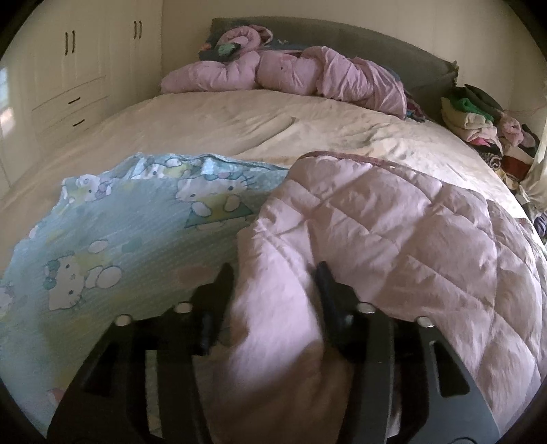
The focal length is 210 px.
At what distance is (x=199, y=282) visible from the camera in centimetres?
16.8

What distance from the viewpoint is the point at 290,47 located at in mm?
985

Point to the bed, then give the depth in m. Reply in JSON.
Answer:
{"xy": [274, 123], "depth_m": 0.520}

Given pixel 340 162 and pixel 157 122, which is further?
pixel 157 122

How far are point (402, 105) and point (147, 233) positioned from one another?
112.8 cm

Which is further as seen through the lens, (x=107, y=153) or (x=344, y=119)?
(x=344, y=119)

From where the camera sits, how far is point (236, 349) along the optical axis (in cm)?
6.7

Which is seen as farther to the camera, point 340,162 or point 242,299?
point 340,162

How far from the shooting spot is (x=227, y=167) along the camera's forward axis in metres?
0.305

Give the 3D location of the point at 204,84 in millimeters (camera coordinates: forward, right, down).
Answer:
(903, -358, -701)

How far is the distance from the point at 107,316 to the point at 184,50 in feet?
8.020

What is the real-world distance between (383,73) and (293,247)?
3.630 ft

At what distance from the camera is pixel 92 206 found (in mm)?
228

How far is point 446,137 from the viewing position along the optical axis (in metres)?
0.815

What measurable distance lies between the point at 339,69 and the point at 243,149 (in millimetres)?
800

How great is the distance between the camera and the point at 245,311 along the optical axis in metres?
0.078

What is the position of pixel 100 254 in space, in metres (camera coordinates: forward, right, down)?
(0.176, -0.195, 0.041)

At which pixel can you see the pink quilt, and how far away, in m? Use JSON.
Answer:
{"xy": [393, 232], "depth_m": 0.124}

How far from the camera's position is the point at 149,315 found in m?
0.140

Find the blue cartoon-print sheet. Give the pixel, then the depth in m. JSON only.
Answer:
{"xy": [113, 239], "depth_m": 0.193}
